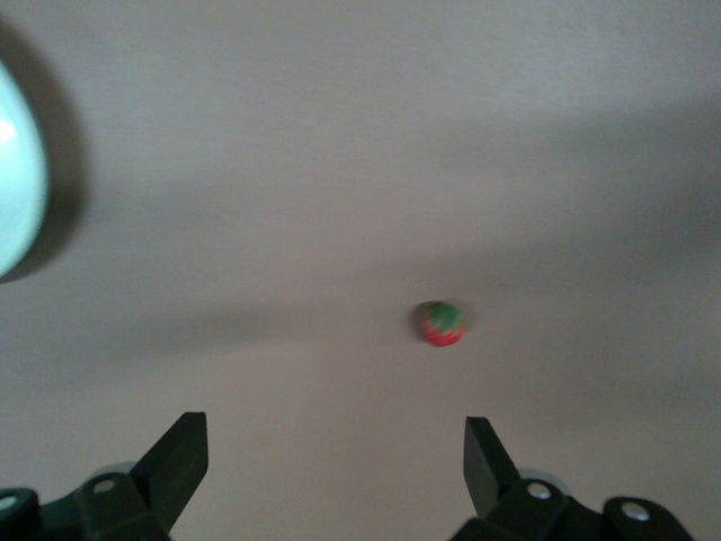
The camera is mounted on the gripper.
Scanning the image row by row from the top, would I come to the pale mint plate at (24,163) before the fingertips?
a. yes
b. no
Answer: a. yes
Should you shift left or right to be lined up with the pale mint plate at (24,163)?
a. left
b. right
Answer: a. left
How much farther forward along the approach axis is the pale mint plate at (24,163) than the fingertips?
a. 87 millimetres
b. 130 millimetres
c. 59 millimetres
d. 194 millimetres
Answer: b. 130 millimetres
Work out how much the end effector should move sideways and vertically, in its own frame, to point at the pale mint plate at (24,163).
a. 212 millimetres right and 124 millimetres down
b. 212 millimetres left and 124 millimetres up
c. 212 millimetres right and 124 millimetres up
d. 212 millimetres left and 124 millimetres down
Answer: b. 212 millimetres left and 124 millimetres up
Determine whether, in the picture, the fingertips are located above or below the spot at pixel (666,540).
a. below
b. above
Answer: b. above
